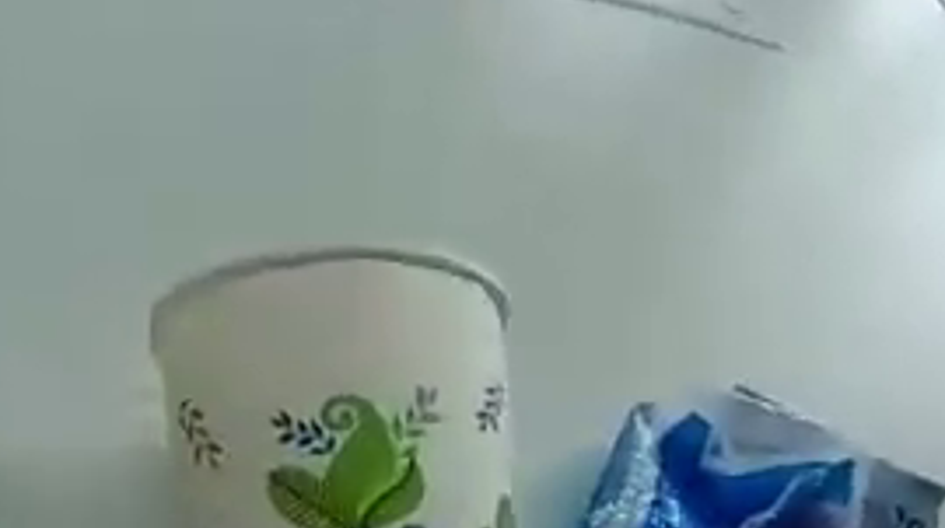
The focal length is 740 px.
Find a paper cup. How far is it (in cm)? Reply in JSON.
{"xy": [337, 410], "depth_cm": 10.3}
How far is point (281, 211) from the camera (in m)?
0.23
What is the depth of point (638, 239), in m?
0.27
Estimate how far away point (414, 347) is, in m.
0.11
